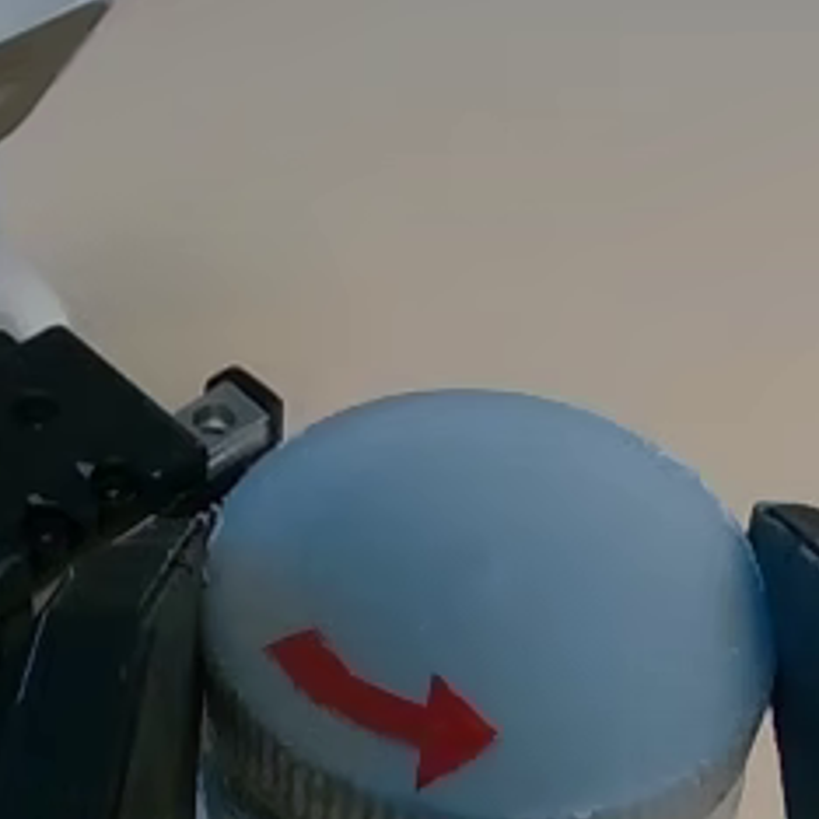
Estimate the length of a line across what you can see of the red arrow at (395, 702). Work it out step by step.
Real size ≈ 1.7 cm
Opposite edges: (309, 631), (468, 763)
Size in pixels = √((468 - 309)² + (763 - 631)²) = 207 px
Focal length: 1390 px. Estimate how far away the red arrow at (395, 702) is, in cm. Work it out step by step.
Distance from the camera = focal length × real size / size in pixels = 1390 × 1.7 / 207 = 11.4 cm
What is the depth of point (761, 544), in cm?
12.5
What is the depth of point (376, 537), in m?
0.121
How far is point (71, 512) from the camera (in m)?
0.169
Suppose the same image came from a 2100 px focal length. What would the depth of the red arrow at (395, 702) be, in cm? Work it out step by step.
Distance from the camera = focal length × real size / size in pixels = 2100 × 1.7 / 207 = 17.2 cm
